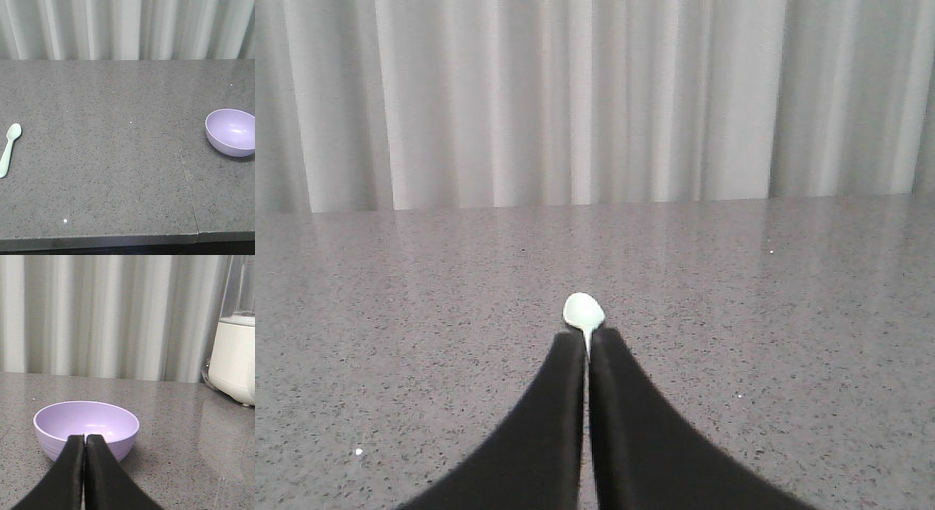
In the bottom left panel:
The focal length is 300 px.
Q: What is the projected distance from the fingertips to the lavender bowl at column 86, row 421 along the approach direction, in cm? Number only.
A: 28.4
